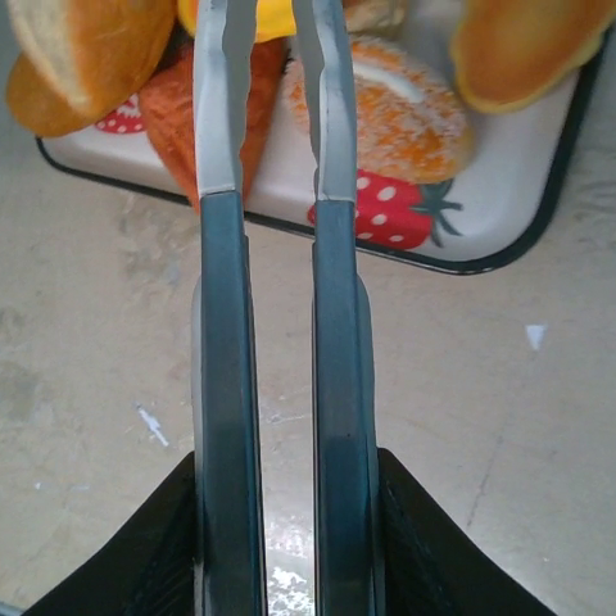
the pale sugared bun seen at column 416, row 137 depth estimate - 24.5 centimeters
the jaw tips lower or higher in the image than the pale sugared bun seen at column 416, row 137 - lower
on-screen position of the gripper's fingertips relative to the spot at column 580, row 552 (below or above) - above
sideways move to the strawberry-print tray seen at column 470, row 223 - right 10.0 centimeters
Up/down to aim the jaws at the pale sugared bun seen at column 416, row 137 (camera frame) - up
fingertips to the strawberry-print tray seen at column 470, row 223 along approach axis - 19.7 centimeters
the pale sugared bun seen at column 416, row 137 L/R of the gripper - right
